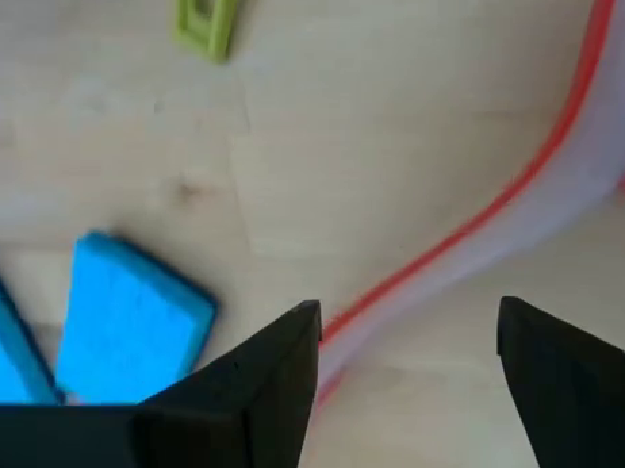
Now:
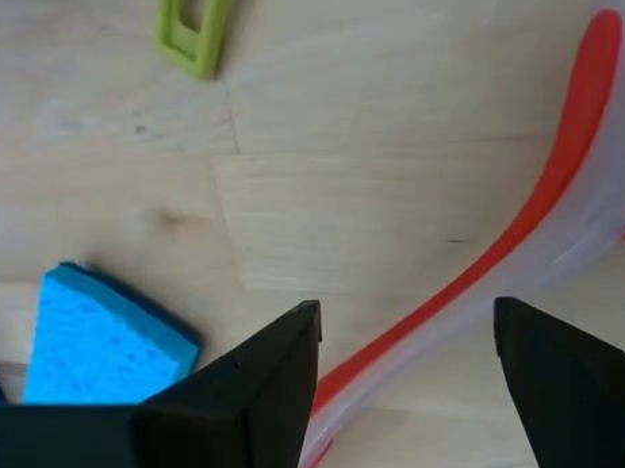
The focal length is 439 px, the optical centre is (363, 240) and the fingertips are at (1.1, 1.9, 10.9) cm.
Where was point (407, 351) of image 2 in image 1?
[400, 309]
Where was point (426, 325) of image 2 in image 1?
[417, 285]
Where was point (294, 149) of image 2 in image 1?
[299, 126]
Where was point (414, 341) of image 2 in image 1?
[406, 300]
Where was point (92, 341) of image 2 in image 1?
[119, 304]
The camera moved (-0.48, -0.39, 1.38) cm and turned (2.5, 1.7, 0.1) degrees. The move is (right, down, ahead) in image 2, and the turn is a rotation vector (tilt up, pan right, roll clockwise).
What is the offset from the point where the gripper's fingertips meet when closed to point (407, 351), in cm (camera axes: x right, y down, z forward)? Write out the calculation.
Same point in image 1: (400, 309)
Lens distortion: small
Without the rotation = (400, 309) rotated by (-2.5, -1.7, -0.1) degrees = (387, 329)
Disparity in y = 329 - 351 = -22 px
Pixels from centre = 329 - 240 = 89 px
Depth = (focal length × move down - pixels from centre × move ahead) / disparity = (439 × (-0.39) - 89 × 1.38) / (-22) = (-171.21 - 122.82) / (-22) = -294.03 / (-22) = 13.4 cm
Right of the camera = (x - centre x) × depth / focal length = (407 - 363) × 13.4 / 439 = 1.3 cm
Down from the camera = (y - centre y) × depth / focal length = (351 - 240) × 13.4 / 439 = 3.4 cm
Offset = (right, down, depth) - fingertips = (1.3, 3.4, 13.4) - (1.1, 1.9, 10.9) = (0.2, 1.5, 2.5) cm
Would the fingertips close on that exact spot? no
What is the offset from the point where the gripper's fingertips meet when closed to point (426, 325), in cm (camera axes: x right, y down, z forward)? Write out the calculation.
Same point in image 1: (417, 285)
Lens distortion: small
Without the rotation = (417, 285) rotated by (-2.5, -1.7, -0.1) degrees = (404, 304)
Disparity in x = 404 - 426 = -22 px
Pixels from centre = 404 - 363 = 41 px
Depth = (focal length × move right - pixels from centre × move ahead) / disparity = (439 × (-0.48) - 41 × 1.38) / (-22) = (-210.72 - 56.58) / (-22) = -267.3 / (-22) = 12.2 cm
Right of the camera = (x - centre x) × depth / focal length = (426 - 363) × 12.2 / 439 = 1.8 cm
Down from the camera = (y - centre y) × depth / focal length = (325 - 240) × 12.2 / 439 = 2.4 cm
Offset = (right, down, depth) - fingertips = (1.8, 2.4, 12.2) - (1.1, 1.9, 10.9) = (0.7, 0.5, 1.3) cm
Would the fingertips close on that exact spot? maybe
